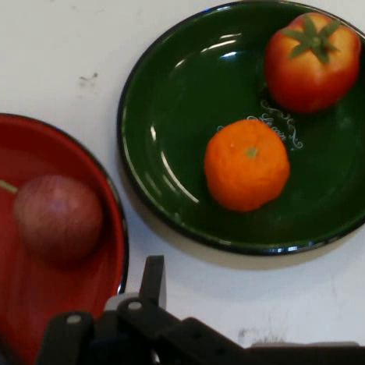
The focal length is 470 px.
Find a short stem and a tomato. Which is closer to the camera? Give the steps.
Short stem: pixel (7, 187), depth ≈ 38.7 cm
Tomato: pixel (312, 62), depth ≈ 34.9 cm
Comparison: 34.9 < 38.7
Closer to the camera: tomato
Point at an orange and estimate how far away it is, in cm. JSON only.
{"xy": [247, 164], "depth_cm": 33.3}
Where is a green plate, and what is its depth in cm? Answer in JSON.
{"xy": [166, 156], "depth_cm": 39.3}
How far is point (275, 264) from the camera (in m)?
0.355
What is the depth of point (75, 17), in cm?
46.2
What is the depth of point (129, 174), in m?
0.362
